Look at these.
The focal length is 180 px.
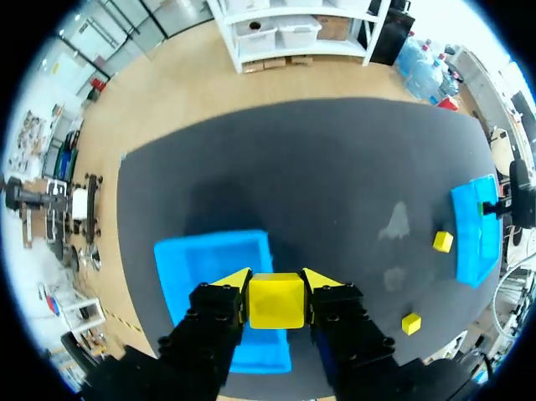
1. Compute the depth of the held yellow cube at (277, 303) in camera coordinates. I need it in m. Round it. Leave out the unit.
0.09
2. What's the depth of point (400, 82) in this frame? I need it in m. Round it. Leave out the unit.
1.02
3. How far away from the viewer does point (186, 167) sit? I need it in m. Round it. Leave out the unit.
0.29
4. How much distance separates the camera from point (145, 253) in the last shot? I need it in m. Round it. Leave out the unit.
0.28
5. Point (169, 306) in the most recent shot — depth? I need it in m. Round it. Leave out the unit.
0.20
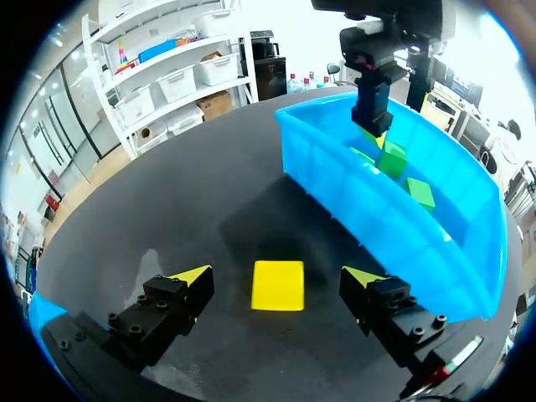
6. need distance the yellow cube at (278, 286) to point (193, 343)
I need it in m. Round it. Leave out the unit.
0.09
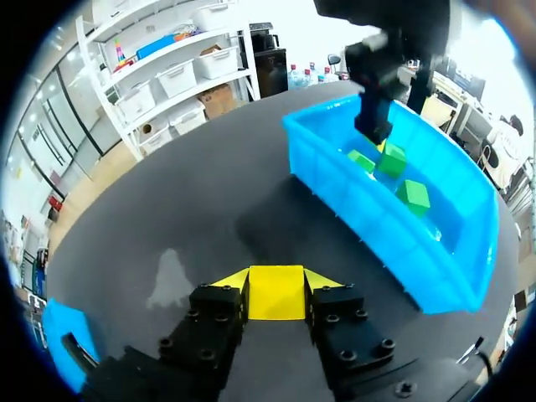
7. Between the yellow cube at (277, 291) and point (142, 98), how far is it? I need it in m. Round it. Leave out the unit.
1.40
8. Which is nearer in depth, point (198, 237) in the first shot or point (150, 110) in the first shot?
point (198, 237) in the first shot
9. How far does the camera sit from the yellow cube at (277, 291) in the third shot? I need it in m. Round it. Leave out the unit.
0.10
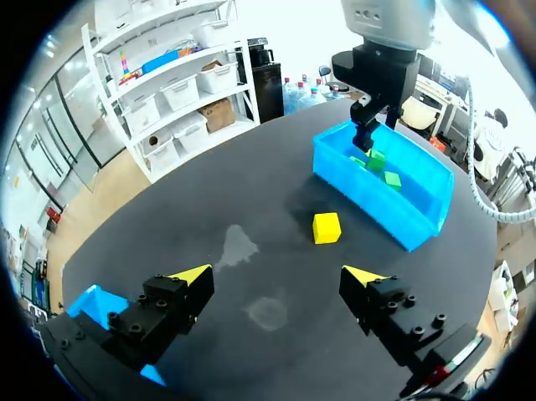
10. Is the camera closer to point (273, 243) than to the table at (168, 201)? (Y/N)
Y
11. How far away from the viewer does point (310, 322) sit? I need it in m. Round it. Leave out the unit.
0.17
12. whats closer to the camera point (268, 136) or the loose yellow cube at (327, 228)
loose yellow cube at (327, 228)
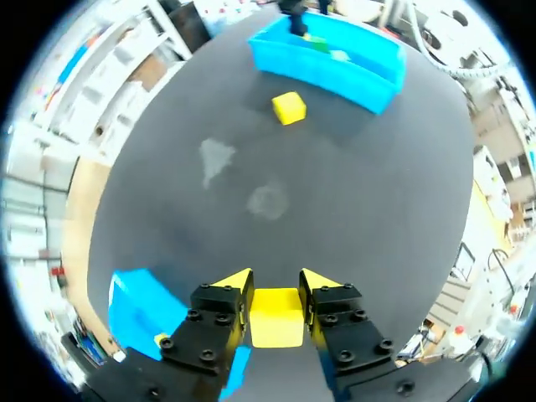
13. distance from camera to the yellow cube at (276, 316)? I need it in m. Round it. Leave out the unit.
0.09
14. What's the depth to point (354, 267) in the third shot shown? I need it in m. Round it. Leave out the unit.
0.14
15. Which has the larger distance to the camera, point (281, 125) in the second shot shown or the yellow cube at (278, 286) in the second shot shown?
point (281, 125) in the second shot shown
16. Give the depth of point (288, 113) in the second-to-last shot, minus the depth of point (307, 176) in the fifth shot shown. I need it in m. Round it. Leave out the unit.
1.46
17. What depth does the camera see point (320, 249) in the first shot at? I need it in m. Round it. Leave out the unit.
0.26
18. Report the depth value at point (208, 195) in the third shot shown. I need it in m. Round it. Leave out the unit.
0.20
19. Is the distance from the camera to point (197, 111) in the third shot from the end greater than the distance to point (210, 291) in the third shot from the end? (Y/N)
Y
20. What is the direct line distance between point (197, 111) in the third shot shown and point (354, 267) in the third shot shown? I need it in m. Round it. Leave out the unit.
1.41
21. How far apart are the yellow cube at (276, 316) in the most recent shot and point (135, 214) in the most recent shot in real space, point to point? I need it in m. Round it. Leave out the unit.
0.29
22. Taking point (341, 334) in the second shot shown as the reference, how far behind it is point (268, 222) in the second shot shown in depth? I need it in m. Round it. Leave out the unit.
0.06
